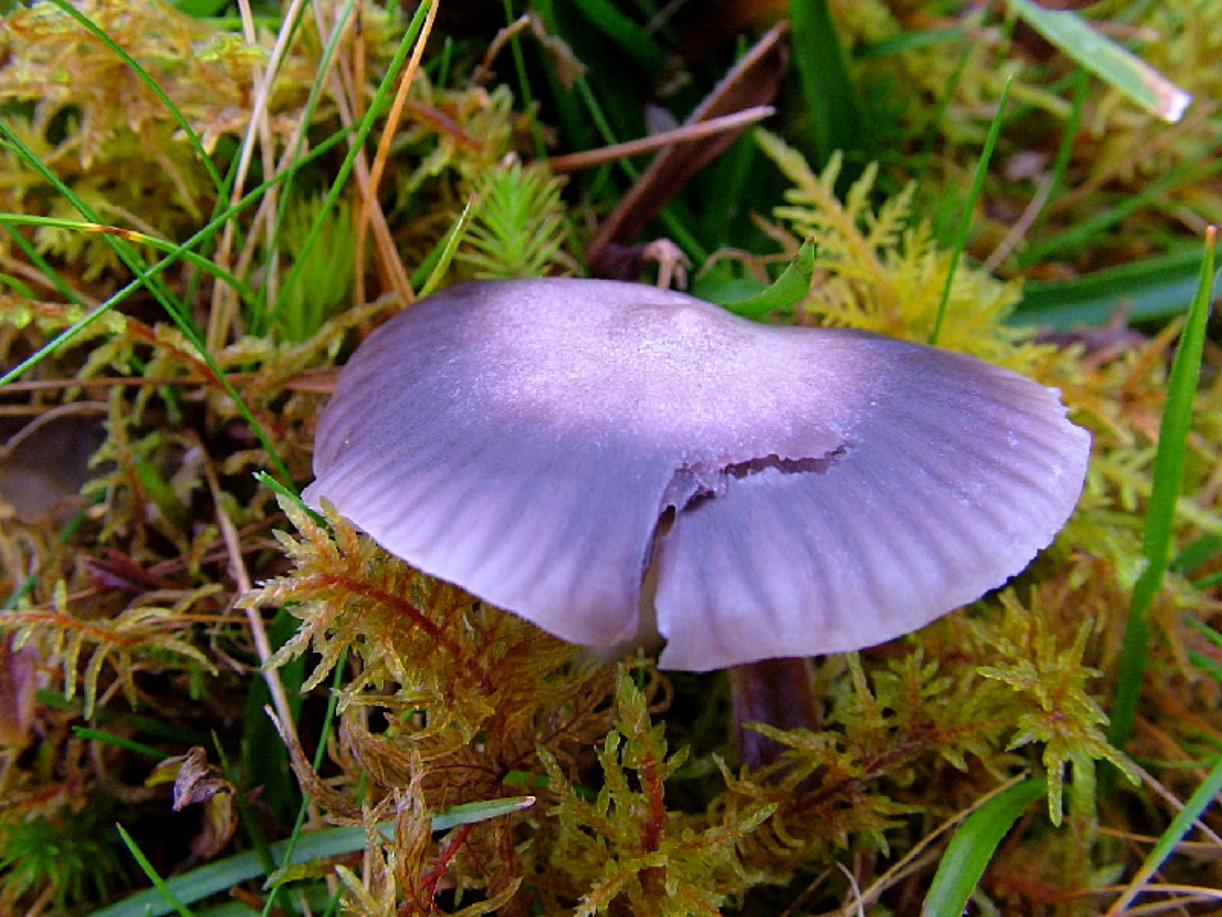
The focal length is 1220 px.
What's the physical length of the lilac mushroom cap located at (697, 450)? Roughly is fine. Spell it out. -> four centimetres
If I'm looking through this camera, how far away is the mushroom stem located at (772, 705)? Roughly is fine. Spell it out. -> eight centimetres
